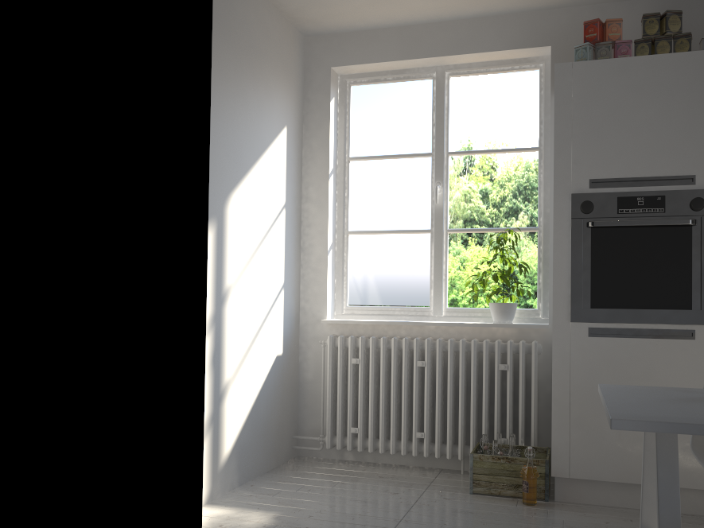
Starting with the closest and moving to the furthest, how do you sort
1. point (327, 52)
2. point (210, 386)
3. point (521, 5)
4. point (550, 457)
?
1. point (210, 386)
2. point (550, 457)
3. point (521, 5)
4. point (327, 52)

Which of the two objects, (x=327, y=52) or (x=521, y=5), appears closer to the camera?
(x=521, y=5)

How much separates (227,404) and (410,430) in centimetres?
116

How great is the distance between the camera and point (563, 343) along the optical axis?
132 inches

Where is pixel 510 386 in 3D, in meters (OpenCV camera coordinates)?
(0.84, 0.65, 3.75)

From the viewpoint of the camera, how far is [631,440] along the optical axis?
323 centimetres

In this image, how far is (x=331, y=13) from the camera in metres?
4.05

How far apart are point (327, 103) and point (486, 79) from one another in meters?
8.86

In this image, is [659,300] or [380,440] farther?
[380,440]

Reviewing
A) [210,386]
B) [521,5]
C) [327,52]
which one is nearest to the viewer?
[210,386]

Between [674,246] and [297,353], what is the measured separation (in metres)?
2.16

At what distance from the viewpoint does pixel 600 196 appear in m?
3.33

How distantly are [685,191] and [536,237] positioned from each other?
935cm

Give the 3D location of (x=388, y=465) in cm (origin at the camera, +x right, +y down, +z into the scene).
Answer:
(21, 116, 403)

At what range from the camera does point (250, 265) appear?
3.63m

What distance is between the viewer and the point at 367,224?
14.4 ft

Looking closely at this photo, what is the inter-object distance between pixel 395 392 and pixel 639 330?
4.41 ft

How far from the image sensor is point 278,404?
3.97 metres

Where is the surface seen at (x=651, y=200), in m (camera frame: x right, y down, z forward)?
(1.37, -0.29, 3.26)

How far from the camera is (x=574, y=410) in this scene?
3312mm

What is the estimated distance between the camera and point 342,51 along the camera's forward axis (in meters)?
4.32

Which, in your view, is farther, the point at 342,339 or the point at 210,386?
the point at 342,339

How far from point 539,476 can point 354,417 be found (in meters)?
1.15
